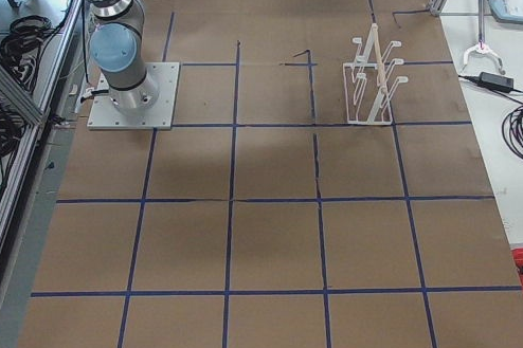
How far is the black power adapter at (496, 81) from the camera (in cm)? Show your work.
Opposite edges: (480, 78), (513, 84)
True size ≈ 10.9 cm
Size in the image = √((513 − 480)² + (84 − 78)²) = 34 px
Focal length ≈ 390 px
Depth = focal length × true size / size in the image = 390 × 10.9 / 34 = 125.0 cm
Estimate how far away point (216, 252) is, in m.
0.997
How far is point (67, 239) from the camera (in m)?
1.014
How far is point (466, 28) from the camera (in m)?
1.477
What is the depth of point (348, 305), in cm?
93.1
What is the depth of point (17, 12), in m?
2.370
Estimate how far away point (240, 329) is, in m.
0.907
